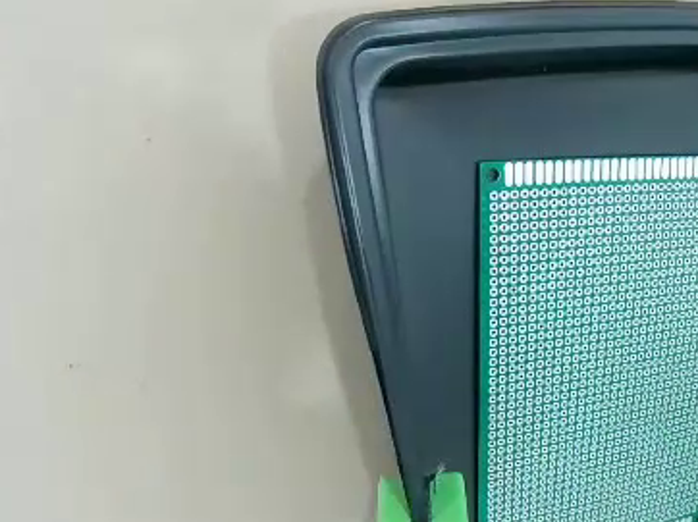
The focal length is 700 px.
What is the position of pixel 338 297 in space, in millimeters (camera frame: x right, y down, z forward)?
(-2, 8, 151)

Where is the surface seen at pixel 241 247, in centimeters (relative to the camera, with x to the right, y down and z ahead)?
(-2.2, -0.3, 14.5)

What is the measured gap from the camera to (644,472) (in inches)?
6.81

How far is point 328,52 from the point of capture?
0.372 feet

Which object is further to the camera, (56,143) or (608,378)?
(608,378)

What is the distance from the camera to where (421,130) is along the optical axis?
0.461 feet

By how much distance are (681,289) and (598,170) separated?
4.1 cm

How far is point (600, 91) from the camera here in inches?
5.71

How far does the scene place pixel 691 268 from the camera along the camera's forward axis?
0.160 m

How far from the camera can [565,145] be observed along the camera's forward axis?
14.6 cm

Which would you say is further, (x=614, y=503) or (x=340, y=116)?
(x=614, y=503)

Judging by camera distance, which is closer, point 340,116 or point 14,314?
point 340,116

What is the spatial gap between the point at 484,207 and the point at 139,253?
0.073 m

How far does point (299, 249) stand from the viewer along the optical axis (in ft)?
0.483

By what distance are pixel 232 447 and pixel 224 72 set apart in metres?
0.082

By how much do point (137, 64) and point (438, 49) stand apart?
0.059 metres

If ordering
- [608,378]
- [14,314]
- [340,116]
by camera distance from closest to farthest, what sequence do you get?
[340,116], [14,314], [608,378]

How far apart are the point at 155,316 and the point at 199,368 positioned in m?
0.015

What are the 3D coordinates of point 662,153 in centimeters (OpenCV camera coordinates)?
(7.2, -2.6, 15.1)

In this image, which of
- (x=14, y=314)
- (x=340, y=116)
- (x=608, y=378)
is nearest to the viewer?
(x=340, y=116)

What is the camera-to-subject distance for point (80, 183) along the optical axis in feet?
0.441

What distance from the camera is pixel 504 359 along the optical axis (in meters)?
0.155
